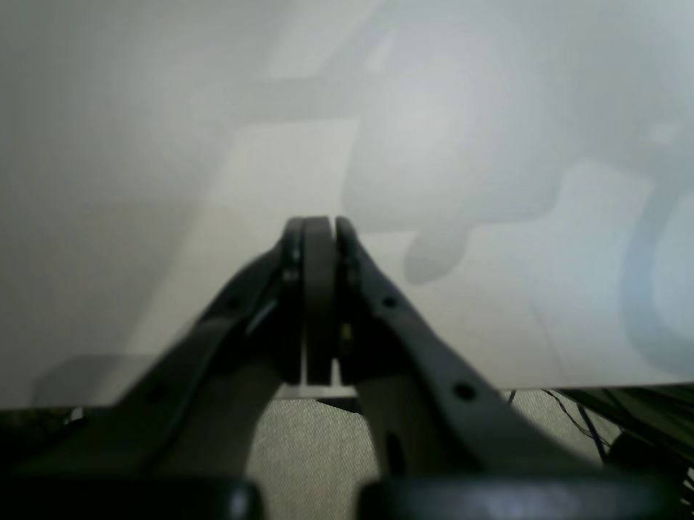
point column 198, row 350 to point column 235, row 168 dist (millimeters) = 81
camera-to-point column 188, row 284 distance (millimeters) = 134
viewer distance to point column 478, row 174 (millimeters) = 140
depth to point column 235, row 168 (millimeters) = 134
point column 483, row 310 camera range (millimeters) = 143
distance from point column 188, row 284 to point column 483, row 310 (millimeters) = 105
